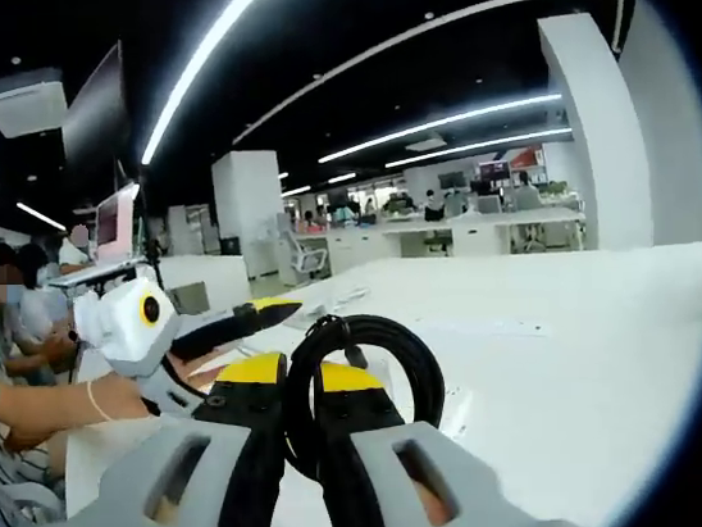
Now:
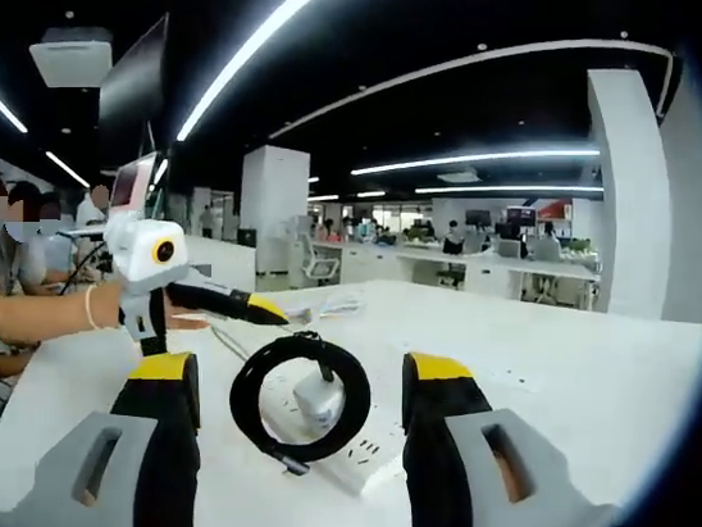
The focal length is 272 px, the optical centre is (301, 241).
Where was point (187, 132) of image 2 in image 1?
[151, 154]
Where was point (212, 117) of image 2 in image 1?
[172, 134]
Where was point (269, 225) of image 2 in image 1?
[249, 229]
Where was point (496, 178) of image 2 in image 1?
[463, 139]
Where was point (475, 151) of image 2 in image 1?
[438, 117]
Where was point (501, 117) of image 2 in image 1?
[458, 79]
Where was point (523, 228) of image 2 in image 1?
[498, 182]
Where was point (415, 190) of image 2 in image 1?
[385, 165]
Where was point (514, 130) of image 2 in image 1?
[473, 89]
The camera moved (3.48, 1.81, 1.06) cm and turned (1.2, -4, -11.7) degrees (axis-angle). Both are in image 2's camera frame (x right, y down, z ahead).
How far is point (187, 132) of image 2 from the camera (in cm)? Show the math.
Same point in image 1: (151, 154)
Lens distortion: too large to triangulate
Depth ≈ 417.7 cm
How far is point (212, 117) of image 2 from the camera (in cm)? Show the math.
Same point in image 1: (172, 134)
Lens distortion: too large to triangulate
Depth ≈ 400.3 cm
